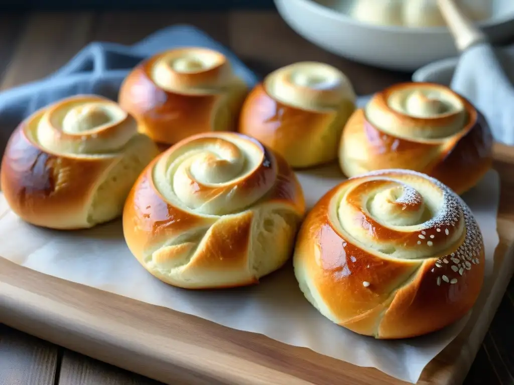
- far object the spot at pixel column 197, row 128 vs the golden brown bun at column 390, row 254: The spot at pixel column 197, row 128.
- more distant of the spot at pixel column 204, row 117 / the spot at pixel column 217, row 185: The spot at pixel column 204, row 117.
- range the spot at pixel column 217, row 185 to the golden brown bun at column 390, row 254: 3.8 inches.
- the spot at pixel column 492, row 176 depth (from camera): 21.2 inches.
